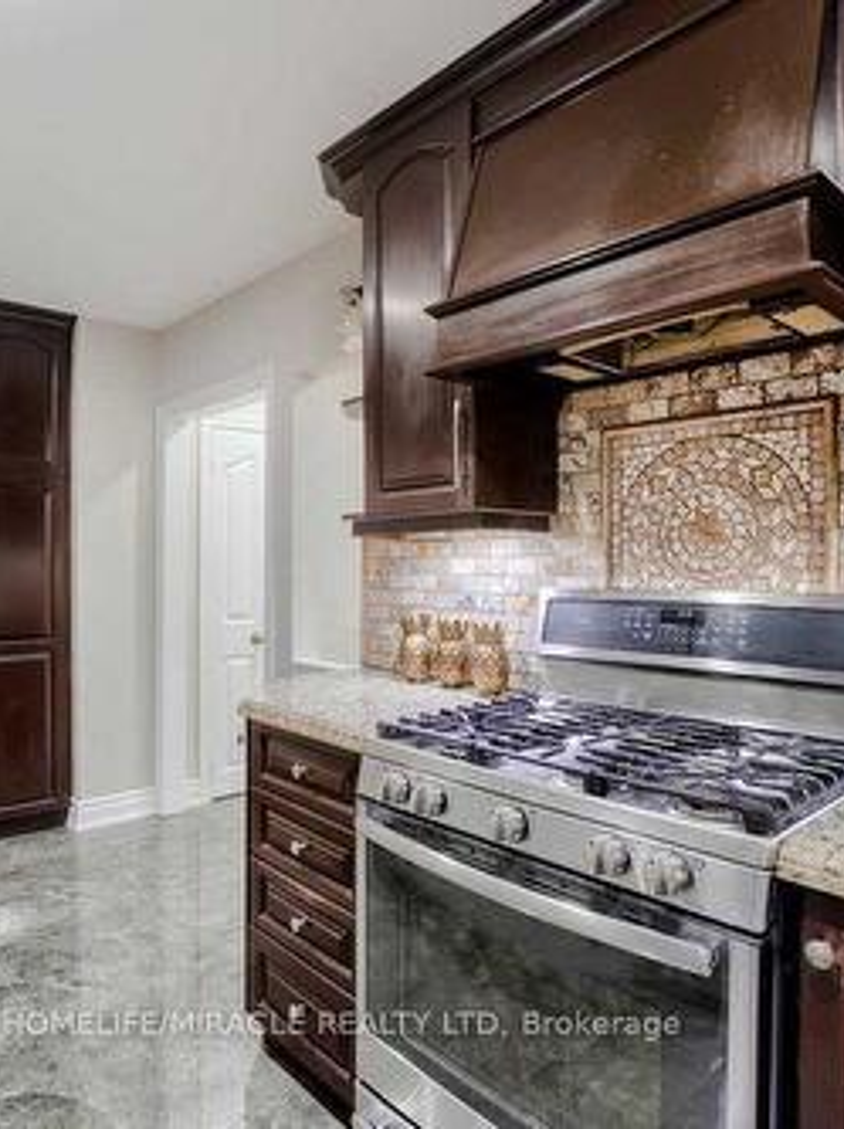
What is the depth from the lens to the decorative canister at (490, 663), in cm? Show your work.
Edges: (487, 621), (491, 695)
Physical size across the view ~ 20.6 cm
Size in the image = sqrt((491 - 487)**2 + (695 - 621)**2) = 74 px
Focal length ~ 810 px
Distance = focal length * physical size / size in the image = 810 * 20.6 / 74 = 225.5 cm
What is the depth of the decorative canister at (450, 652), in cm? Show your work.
Edges: (451, 617), (450, 687)
Physical size across the view ~ 20.3 cm
Size in the image = sqrt((451 - 450)**2 + (687 - 617)**2) = 70 px
Distance = focal length * physical size / size in the image = 810 * 20.3 / 70 = 234.9 cm
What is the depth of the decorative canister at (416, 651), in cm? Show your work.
Edges: (417, 612), (413, 681)
Physical size across the view ~ 21.3 cm
Size in the image = sqrt((417 - 413)**2 + (681 - 612)**2) = 69 px
Distance = focal length * physical size / size in the image = 810 * 21.3 / 69 = 250.0 cm
